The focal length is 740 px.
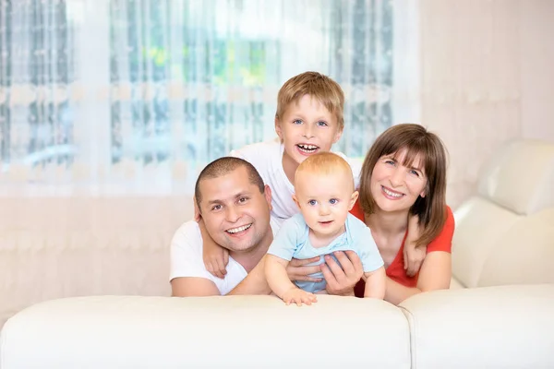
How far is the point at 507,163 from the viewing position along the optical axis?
316cm

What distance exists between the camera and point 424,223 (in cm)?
231

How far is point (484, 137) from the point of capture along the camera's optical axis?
4.34 metres

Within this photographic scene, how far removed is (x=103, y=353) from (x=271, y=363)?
340 millimetres

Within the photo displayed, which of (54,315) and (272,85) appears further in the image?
(272,85)

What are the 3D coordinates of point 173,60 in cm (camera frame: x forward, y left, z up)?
(425, 59, 71)

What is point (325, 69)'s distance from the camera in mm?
4273

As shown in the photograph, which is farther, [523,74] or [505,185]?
[523,74]

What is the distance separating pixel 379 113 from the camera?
430cm

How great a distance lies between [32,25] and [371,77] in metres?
1.97

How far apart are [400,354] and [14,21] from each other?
3.50 meters

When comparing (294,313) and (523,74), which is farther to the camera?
(523,74)

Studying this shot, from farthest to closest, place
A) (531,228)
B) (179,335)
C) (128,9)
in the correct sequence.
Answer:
(128,9) > (531,228) > (179,335)

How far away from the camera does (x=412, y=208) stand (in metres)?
2.37

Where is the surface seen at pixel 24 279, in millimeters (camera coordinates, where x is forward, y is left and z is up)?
(4293, 1459, -552)

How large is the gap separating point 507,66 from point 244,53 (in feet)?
5.00

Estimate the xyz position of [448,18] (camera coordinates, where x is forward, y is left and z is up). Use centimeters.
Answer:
(428, -99, 95)

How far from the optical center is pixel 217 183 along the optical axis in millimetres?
2203

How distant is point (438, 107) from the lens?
170 inches

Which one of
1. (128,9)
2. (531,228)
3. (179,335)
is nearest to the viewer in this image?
(179,335)

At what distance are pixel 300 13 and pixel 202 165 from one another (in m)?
1.04

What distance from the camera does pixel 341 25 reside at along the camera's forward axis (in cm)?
428

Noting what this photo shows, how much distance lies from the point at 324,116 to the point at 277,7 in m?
1.95
